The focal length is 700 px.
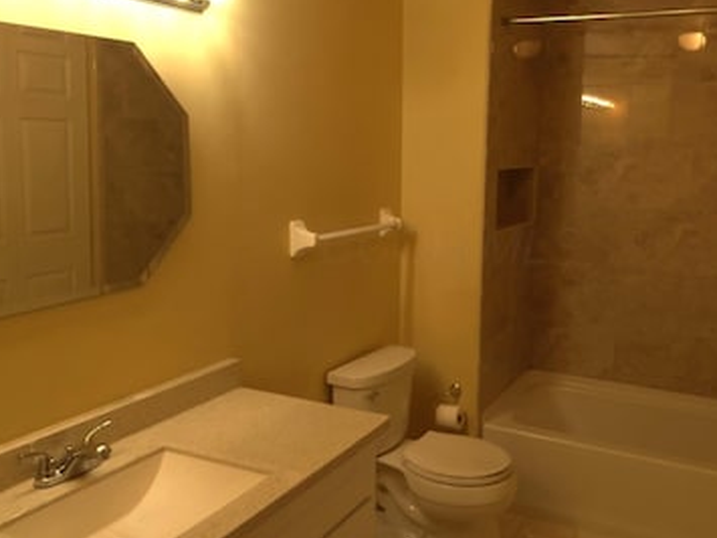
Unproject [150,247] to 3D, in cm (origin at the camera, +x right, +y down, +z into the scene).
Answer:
(-52, -6, 188)

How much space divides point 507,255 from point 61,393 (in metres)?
2.06

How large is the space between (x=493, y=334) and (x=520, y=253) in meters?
0.47

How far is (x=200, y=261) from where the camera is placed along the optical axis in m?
2.04

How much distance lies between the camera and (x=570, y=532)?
281 cm

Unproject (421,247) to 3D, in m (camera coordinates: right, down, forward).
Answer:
(0.28, -0.09, 3.01)

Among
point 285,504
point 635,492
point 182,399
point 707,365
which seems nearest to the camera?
point 285,504

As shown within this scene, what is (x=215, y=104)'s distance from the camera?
2032 millimetres

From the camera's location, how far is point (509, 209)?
3.31 metres

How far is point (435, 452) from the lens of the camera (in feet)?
8.23

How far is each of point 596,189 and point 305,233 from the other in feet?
5.40

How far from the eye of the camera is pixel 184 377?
6.56 ft

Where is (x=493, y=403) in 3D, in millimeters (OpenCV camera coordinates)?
(627, 617, 3176)

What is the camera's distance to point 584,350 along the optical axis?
3.46 metres

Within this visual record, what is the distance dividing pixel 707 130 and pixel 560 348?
129 centimetres

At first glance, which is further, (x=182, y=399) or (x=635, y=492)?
(x=635, y=492)

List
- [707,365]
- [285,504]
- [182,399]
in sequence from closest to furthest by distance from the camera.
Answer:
1. [285,504]
2. [182,399]
3. [707,365]

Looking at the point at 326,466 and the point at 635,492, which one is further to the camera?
the point at 635,492

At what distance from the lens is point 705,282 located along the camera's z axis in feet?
10.2

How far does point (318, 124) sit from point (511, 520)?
1809 millimetres

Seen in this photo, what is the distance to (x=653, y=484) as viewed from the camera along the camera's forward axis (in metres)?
2.63

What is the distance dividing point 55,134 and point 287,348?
104 cm

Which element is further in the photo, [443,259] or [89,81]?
[443,259]
